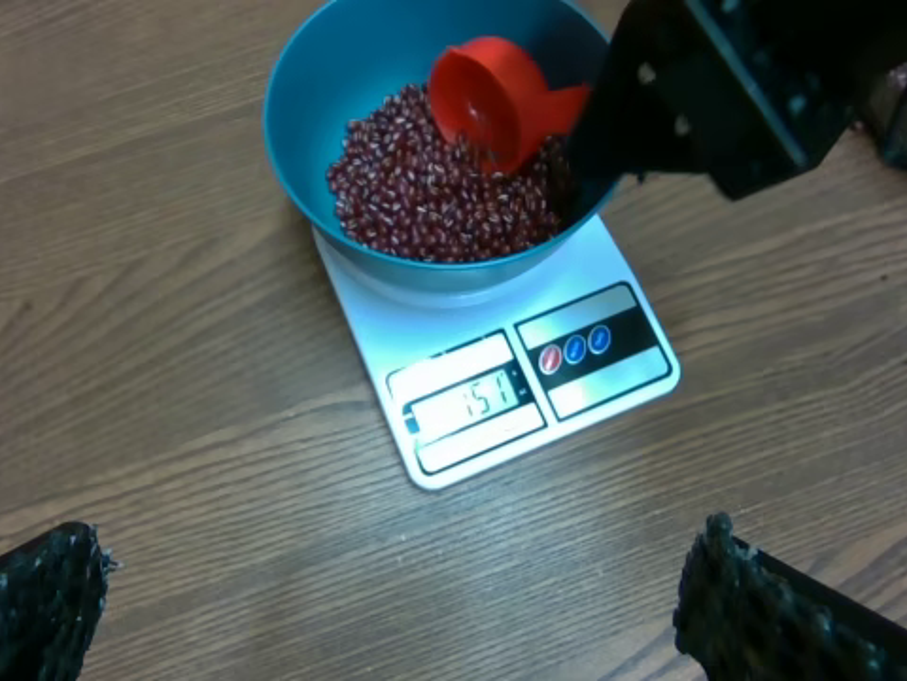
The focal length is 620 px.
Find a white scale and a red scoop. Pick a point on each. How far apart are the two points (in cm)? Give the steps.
White scale: at (524, 386), depth ≈ 31.7 cm
Red scoop: at (486, 103), depth ≈ 28.9 cm
Offset across the image ≈ 13.8 cm
Depth offset = 31.7 - 28.9 = 2.8 cm
Distance = √(offset across the image² + depth offset²) = √(13.8² + 2.8²) = 14.1 cm
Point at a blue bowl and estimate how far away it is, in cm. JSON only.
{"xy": [297, 114], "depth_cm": 30.1}
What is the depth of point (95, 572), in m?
0.095
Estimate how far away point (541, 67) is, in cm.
32.2
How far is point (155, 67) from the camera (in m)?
0.424
